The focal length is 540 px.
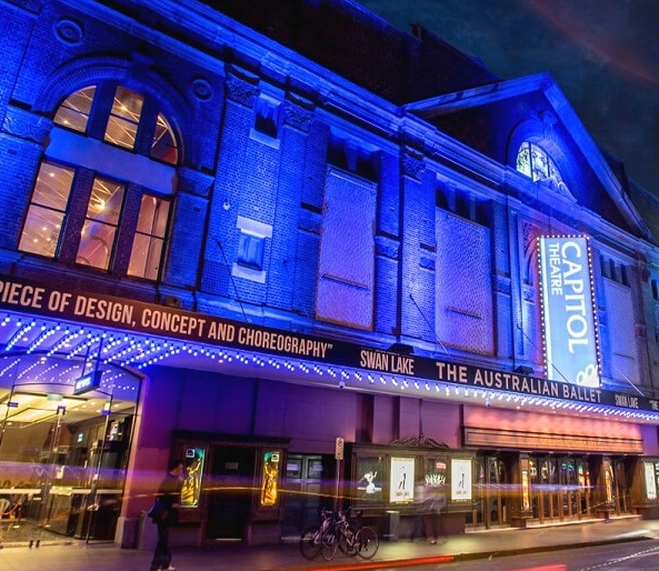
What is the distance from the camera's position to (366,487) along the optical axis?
52.9 feet

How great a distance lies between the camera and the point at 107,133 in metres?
14.9

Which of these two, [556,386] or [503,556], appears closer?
[503,556]

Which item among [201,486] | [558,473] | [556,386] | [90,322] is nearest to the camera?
[90,322]

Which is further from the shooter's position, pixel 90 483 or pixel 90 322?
pixel 90 483

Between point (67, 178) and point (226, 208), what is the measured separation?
13.8ft

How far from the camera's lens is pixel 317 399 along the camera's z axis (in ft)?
52.9

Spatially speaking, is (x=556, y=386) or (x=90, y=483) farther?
(x=556, y=386)

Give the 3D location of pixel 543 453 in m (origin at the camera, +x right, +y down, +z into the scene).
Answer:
(8.64, 6.79, 21.92)

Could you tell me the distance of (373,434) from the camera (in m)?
16.8

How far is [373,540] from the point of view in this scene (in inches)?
533

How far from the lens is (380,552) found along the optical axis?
13843 mm

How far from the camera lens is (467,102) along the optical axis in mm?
23216

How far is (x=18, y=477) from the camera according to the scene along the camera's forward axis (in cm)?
1761

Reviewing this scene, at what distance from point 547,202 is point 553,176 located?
9.17 ft

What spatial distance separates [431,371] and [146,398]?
299 inches

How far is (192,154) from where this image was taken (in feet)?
51.3

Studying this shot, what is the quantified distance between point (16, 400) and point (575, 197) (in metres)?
25.5

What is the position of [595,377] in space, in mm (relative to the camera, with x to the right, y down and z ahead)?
(10431, 3606, 21432)

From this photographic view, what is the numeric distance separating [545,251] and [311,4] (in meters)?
13.5

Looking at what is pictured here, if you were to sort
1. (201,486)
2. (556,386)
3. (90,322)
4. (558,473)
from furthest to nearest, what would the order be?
1. (558,473)
2. (556,386)
3. (201,486)
4. (90,322)

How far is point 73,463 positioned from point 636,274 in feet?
91.3

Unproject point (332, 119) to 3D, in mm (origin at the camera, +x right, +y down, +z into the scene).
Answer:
(111, -5796, 19059)
